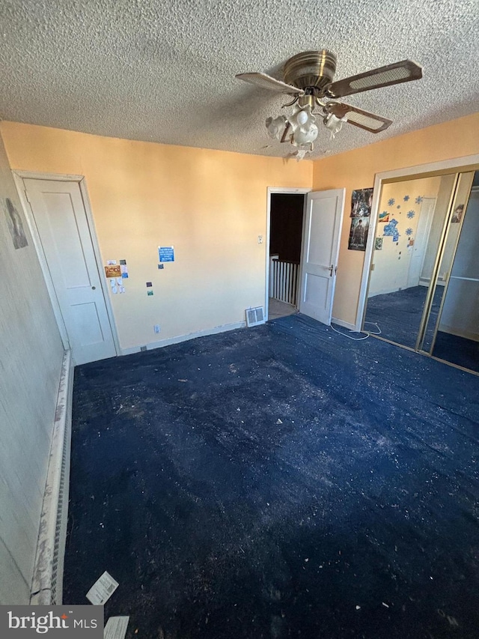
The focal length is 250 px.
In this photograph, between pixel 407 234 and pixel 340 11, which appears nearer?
pixel 340 11

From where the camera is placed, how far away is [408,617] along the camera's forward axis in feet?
3.56

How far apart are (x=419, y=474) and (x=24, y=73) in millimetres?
3575

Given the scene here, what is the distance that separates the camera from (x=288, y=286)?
5.30 m

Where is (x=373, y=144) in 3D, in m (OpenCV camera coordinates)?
(1.68, -2.19, 3.18)

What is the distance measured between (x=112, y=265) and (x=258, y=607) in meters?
3.12

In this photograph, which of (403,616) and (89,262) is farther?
(89,262)

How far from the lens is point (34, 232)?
2572 millimetres

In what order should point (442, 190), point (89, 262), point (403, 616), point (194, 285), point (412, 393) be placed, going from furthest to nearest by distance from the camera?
1. point (442, 190)
2. point (194, 285)
3. point (89, 262)
4. point (412, 393)
5. point (403, 616)

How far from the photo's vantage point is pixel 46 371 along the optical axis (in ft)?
6.62

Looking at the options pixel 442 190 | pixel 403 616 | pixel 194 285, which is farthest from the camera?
pixel 442 190

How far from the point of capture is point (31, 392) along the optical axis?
160 centimetres

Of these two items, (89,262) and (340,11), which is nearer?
(340,11)

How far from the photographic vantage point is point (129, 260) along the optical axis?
10.1ft

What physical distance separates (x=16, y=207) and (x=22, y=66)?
1.16 meters

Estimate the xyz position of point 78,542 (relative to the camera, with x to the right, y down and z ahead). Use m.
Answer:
(-0.88, 1.22, 1.38)

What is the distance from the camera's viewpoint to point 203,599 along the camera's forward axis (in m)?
1.16

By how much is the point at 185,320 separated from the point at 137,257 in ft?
3.53

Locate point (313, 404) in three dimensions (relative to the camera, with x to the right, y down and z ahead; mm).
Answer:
(697, 791, 2371)

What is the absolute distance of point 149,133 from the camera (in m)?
2.61

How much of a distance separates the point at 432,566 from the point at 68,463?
2.26m

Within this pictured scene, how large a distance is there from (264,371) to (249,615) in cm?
196

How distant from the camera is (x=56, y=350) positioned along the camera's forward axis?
101 inches
